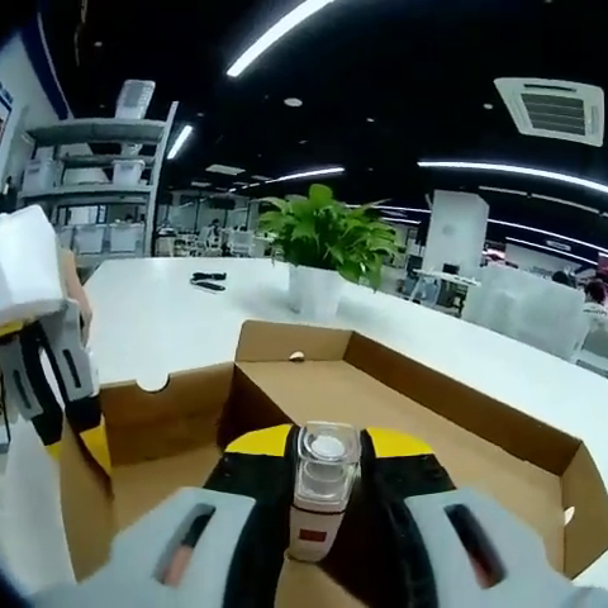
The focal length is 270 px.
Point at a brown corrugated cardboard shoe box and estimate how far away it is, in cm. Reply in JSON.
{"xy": [169, 433], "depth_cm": 19.1}
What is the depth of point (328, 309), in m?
0.728
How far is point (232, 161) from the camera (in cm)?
451.9
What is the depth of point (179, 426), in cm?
19.7
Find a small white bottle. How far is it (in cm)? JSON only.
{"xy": [327, 443], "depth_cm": 10.4}
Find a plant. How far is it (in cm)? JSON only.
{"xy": [327, 234], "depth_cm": 61.2}
